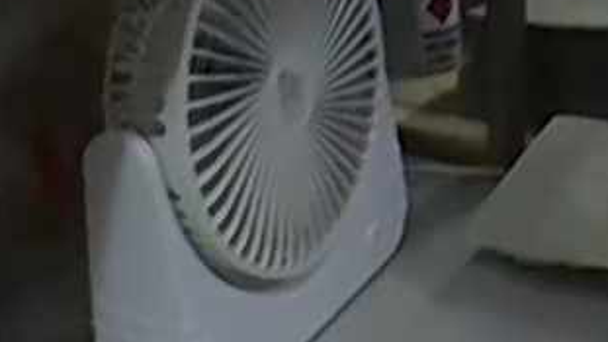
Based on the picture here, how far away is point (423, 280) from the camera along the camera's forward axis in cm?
65.6

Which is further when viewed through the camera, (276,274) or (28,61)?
(28,61)

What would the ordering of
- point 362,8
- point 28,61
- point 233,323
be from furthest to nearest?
point 28,61 > point 362,8 > point 233,323

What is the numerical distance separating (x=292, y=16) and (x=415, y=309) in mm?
176

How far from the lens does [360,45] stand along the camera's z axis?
0.63 m

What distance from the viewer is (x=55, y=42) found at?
2.473ft

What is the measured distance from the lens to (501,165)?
2.495 ft

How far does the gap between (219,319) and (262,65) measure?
0.11 meters

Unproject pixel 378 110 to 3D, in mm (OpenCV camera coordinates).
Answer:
(38, -31, 638)

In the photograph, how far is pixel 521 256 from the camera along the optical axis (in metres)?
0.63

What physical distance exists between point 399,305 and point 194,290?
0.15 meters

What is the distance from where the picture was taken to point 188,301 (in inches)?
21.02

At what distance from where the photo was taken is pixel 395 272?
26.39 inches

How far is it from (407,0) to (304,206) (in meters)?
0.38

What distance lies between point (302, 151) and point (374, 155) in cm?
8.0

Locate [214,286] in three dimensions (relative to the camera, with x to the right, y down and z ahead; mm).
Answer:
(-38, 49, 539)

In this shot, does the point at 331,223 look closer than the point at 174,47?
No

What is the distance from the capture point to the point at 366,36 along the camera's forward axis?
631 millimetres

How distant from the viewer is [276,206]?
56.1 centimetres

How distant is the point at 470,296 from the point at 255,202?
5.66 inches

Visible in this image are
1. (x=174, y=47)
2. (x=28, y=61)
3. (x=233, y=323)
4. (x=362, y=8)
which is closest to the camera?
(x=174, y=47)

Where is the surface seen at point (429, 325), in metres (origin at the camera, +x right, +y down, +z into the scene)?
(0.063, 0.078, 0.632)

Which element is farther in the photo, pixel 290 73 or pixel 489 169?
pixel 489 169
